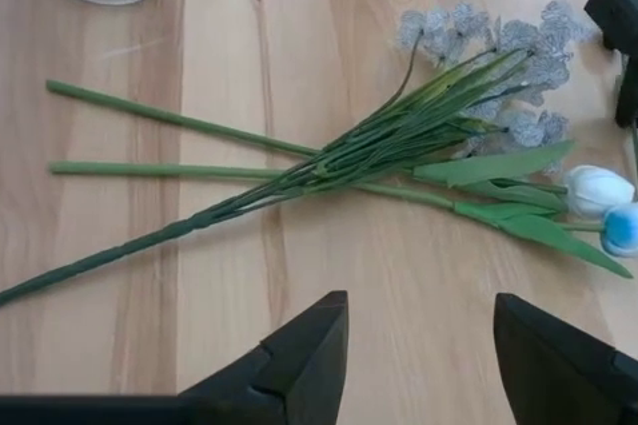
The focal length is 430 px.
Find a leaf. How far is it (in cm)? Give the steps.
Pixel: (479, 169)
Edge pixels: (423, 179), (566, 154)
Span in pixels = √((566 − 423)² + (179 − 154)²) = 145 px
Actual span ≈ 8.8 cm
Distance = focal length × actual span / span in pixels = 430 × 8.8 / 145 = 26.1 cm
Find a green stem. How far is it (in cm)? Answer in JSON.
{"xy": [58, 87], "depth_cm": 20.3}
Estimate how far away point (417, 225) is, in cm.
24.2
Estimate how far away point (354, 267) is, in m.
0.217
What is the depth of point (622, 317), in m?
0.266
